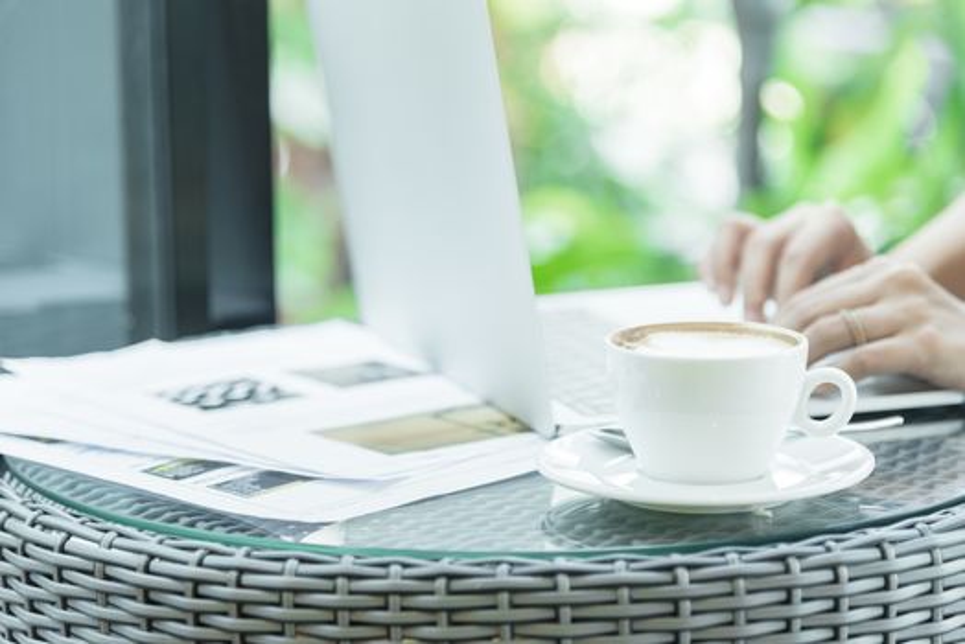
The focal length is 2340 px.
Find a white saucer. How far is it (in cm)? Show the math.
Location: (768, 490)
Opposite edges: (540, 471), (864, 475)
Size in pixels = √((864 - 540)² + (475 - 471)²) = 324 px
Real size ≈ 14.9 cm
Depth = focal length · real size / size in pixels = 2340 · 14.9 / 324 = 107.6 cm
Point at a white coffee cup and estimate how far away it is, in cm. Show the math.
Location: (717, 396)
Opposite edges: (617, 396), (857, 396)
Size in pixels = 857 - 617 = 240 px
Real size ≈ 10.8 cm
Depth = focal length · real size / size in pixels = 2340 · 10.8 / 240 = 105.3 cm
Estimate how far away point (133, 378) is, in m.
1.32
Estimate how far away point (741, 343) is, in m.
1.09
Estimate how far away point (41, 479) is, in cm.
114.0
